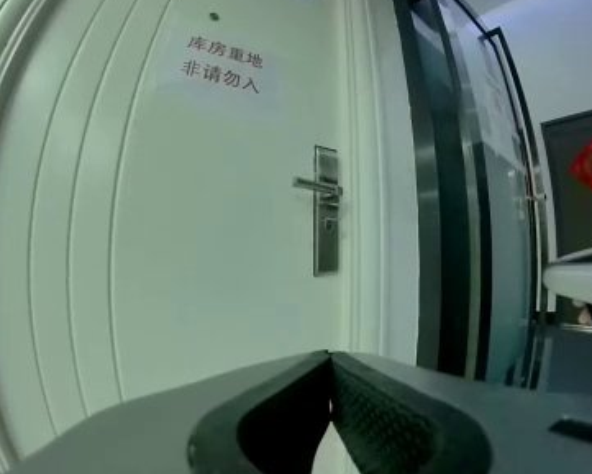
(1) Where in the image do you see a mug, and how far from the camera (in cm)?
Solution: The camera can't see the mug from here.
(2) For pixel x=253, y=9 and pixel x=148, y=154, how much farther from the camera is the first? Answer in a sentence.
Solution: From the camera, pixel x=253, y=9 is more distant than pixel x=148, y=154 by 10.9 cm.
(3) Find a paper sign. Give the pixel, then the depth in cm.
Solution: x=225, y=64, 52.3 cm
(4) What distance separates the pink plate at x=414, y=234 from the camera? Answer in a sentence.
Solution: I don't see the pink plate anywhere in the frame.
